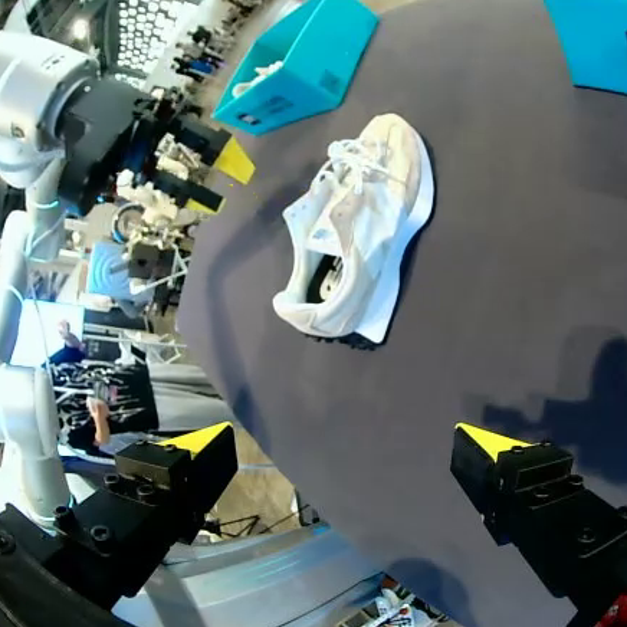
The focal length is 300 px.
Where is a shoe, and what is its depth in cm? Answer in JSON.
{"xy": [364, 206], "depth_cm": 27.3}
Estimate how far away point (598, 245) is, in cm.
19.3
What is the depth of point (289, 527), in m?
1.59
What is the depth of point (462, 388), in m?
0.28
